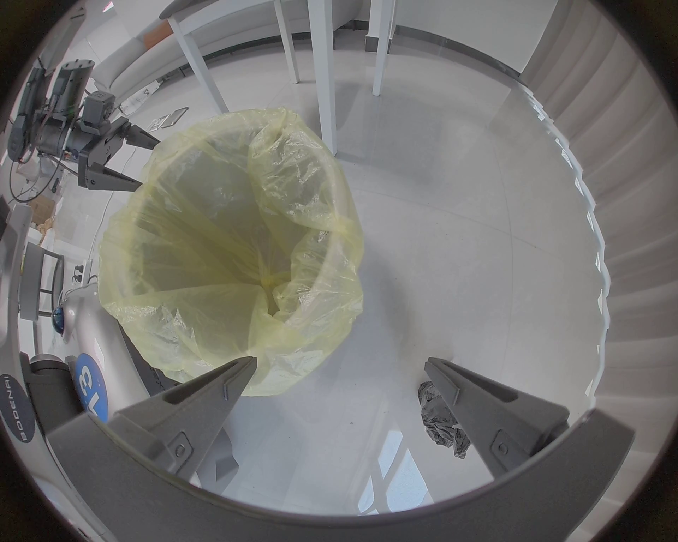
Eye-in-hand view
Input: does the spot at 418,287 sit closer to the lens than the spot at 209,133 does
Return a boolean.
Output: false
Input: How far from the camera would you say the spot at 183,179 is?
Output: 132 millimeters
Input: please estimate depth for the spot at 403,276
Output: 343 millimeters
